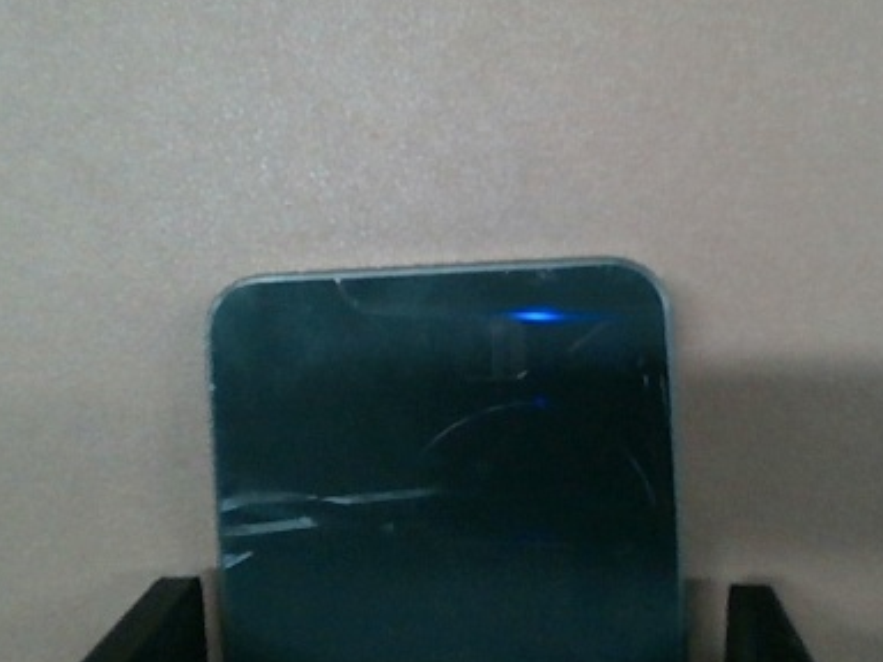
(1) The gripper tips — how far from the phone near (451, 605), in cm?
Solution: The Euclidean distance from the gripper fingertips to the phone near (451, 605) is 2.6 cm.
